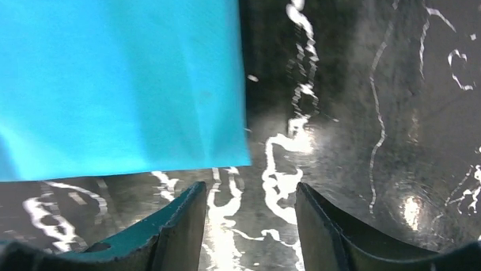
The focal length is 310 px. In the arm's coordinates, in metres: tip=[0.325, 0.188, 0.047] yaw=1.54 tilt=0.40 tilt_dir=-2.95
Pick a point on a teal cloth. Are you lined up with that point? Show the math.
Teal cloth: at (120, 78)
Spot straight below the gripper: (256, 154)
Error right in the picture ≈ -0.060 m
Error up in the picture ≈ 0.051 m
Picture right, in the arm's axes = (cos(yaw), sin(yaw)) = (cos(1.54), sin(1.54)) = (0.031, 1.000)
Picture up, in the arm's axes = (-sin(yaw), cos(yaw)) = (-1.000, 0.031)
Move = error right · picture right + error up · picture up = -0.060 · (0.031, 1.000) + 0.051 · (-1.000, 0.031) = (-0.053, -0.058) m
Goal = tip + move = (0.325, 0.188) + (-0.053, -0.058) = (0.272, 0.130) m
Length of the move = √((-0.053)² + (-0.058)²) = 0.079 m
Lined up (within 0.02 m)? 0.079 ≥ 0.02, so no
